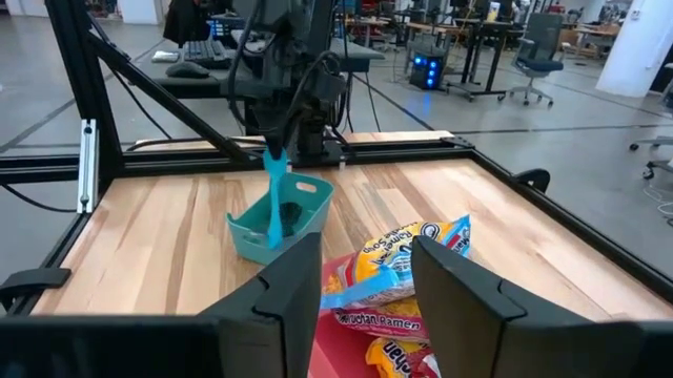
Input: Picture the gripper moving 51 centimeters forward the way it points: would its fingertips end up past the teal basket near (307, 190)? (Y/N)
Output: Y
Input: Does the straight-line distance between the gripper's fingertips and the snack packet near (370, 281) exceed 8.1 centimeters? (Y/N)
Output: Y
Input: In this image, should the gripper shift left or right to narrow the gap between itself and the teal basket near (307, 190)?
Output: left
Input: The teal basket near (307, 190) is fixed. To meet it, should the pink tray near (342, 342) go farther from the camera or closer to the camera? Reply with one of those two words.
Output: farther
Input: Compared with the pink tray near (342, 342), is the snack packet down or up in the picture?
Output: up
Input: Assuming the pink tray near (342, 342) stays put, should the teal basket near (307, 190) be carried down or up in the picture to reach it?
Output: down
